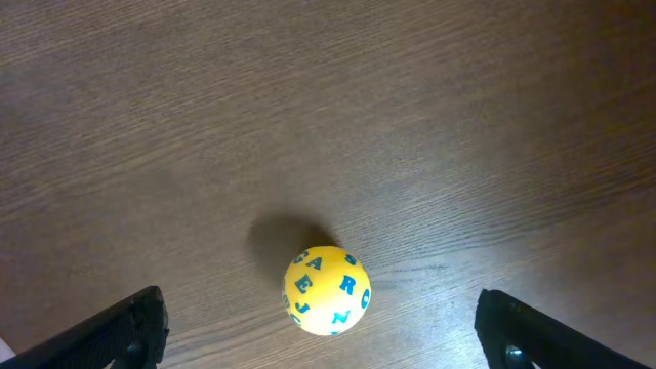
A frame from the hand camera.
teleop here, will the yellow ball @ [326, 287] fit between the pads at 30 mm open? Return a boolean. Answer: False
